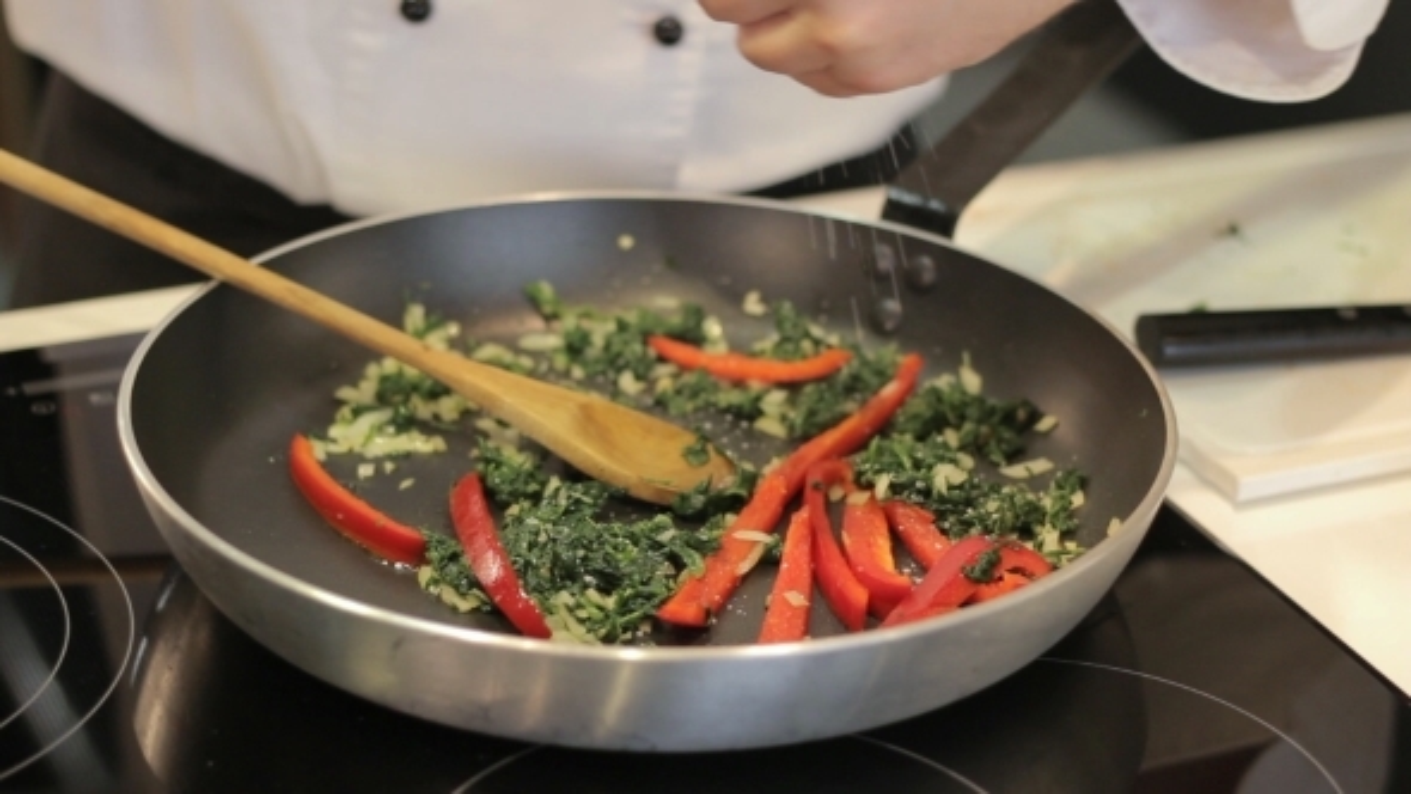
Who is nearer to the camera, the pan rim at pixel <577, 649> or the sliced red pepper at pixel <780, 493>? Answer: the pan rim
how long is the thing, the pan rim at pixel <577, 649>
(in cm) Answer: about 26.5 cm
